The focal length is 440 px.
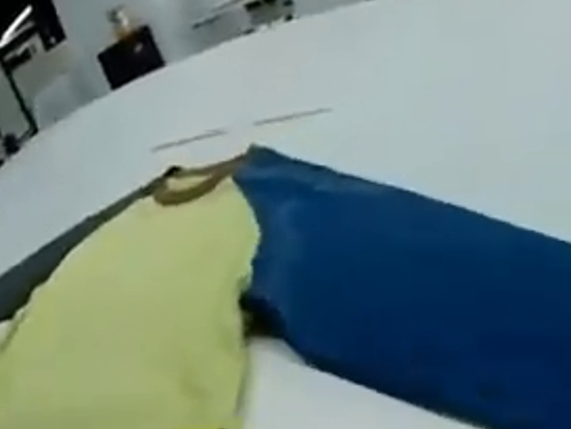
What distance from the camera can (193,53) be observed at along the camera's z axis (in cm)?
289.4

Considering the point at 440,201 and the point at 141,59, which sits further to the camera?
the point at 141,59

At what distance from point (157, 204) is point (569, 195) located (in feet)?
1.103

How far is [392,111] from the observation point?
0.405m

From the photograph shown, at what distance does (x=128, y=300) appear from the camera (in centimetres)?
31.2

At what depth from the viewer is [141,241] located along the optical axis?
36.6 centimetres

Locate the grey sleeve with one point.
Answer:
(19,285)

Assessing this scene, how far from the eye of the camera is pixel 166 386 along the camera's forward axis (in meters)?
0.233

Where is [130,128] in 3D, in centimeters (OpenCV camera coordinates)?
(-30.8, -16.1, 81.5)

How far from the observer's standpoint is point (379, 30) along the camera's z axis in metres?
0.671

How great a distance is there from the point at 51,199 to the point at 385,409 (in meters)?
0.723

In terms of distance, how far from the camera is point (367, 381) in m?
0.183

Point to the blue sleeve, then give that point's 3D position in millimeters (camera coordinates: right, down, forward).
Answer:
[536,325], at (105, 49, 164)

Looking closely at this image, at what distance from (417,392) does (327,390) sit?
43mm

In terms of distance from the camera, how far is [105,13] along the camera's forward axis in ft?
9.231

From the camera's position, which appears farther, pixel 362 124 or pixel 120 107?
pixel 120 107

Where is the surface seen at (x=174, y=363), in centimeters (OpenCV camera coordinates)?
(-6.8, 8.2, 24.2)

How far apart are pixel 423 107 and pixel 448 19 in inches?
12.40

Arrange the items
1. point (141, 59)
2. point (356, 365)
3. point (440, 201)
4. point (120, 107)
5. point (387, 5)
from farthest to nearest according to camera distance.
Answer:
point (141, 59), point (120, 107), point (387, 5), point (440, 201), point (356, 365)
